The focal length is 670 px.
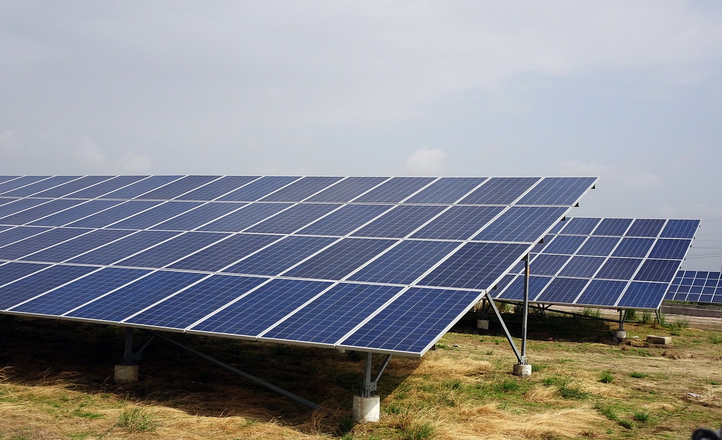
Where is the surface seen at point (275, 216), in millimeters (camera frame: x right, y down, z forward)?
(-2736, -126, 21375)

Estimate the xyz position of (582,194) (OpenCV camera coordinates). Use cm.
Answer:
(653, -75, 1964)

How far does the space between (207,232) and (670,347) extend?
1885cm

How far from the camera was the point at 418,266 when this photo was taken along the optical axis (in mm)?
16094

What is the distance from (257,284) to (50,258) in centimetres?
733

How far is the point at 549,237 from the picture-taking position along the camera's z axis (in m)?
35.5

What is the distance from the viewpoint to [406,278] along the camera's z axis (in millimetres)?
15445

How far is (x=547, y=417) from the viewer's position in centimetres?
1412

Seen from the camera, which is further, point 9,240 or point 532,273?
point 532,273

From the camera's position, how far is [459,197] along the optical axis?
69.9 feet

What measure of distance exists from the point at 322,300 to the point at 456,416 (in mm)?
3780

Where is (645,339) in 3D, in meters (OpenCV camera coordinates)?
(12.18, 5.10, 28.62)

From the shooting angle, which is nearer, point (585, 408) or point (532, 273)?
point (585, 408)

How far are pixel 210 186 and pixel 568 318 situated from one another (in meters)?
20.6

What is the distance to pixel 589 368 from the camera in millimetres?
21297

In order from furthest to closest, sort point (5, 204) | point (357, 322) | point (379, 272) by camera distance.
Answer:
point (5, 204) > point (379, 272) > point (357, 322)

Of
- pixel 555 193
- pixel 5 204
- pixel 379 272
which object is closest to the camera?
pixel 379 272

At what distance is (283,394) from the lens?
1505cm

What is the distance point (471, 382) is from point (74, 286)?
10.7 metres

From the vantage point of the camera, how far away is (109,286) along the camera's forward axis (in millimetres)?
16797

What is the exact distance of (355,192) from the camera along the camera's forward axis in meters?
23.3

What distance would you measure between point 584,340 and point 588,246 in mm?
7477
